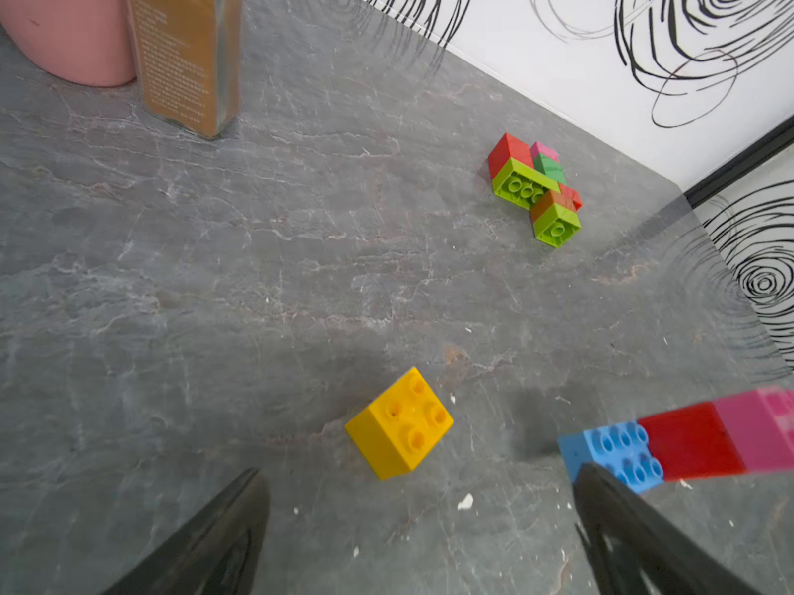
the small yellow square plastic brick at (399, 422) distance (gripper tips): 5.5 cm.
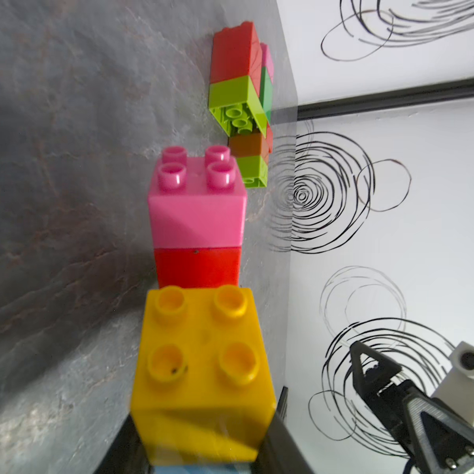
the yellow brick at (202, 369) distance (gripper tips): 3.4 cm.
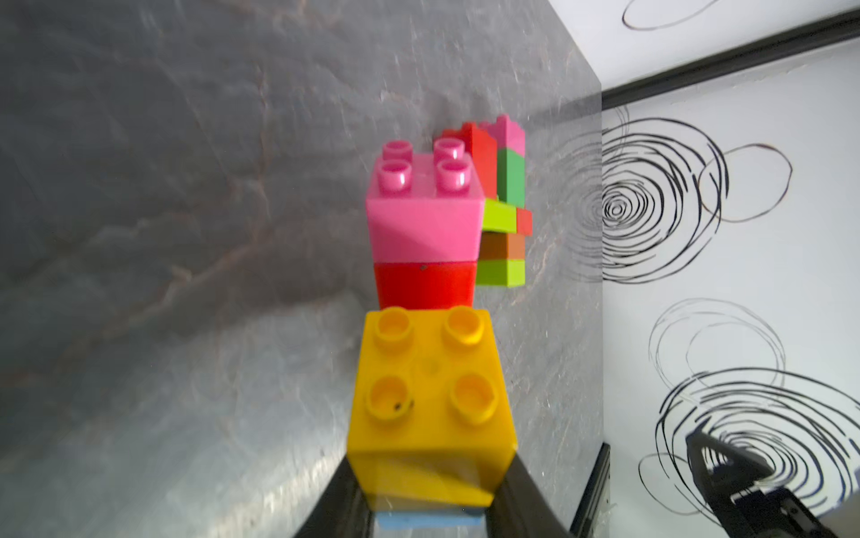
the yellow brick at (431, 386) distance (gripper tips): 3.7 cm.
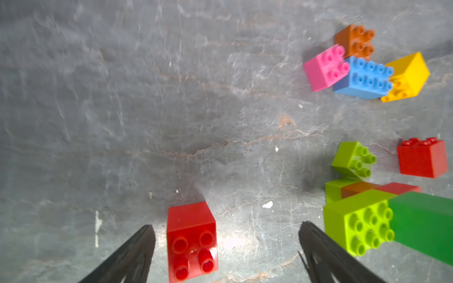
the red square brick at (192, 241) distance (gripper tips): 2.4 cm.
